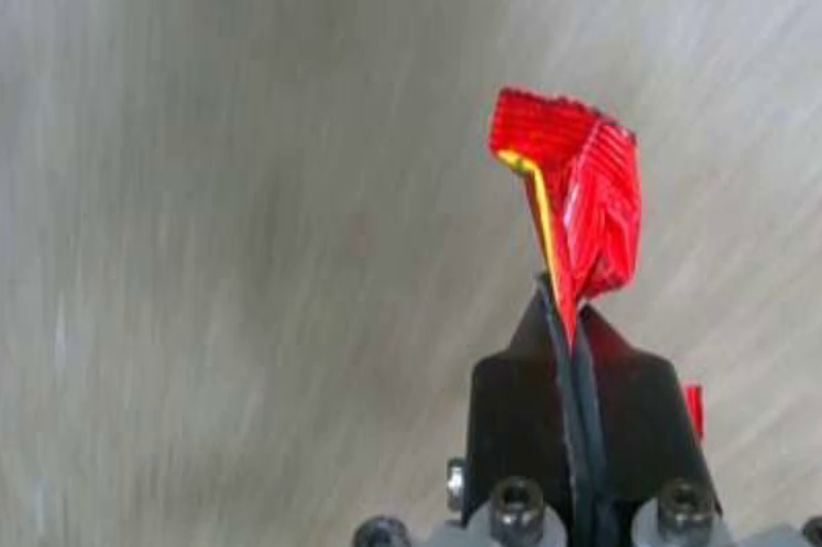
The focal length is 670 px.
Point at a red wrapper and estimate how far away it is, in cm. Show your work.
Position in the image: (575, 204)
Edges: (534, 213), (639, 169)
Span in the image = sqrt((639 - 534)^2 + (213 - 169)^2) = 114 px
Real span: about 2.1 cm
Depth = focal length * real span / span in the image = 670 * 2.1 / 114 = 12.3 cm
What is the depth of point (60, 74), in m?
0.25
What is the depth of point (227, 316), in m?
0.23
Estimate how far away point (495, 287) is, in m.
0.24
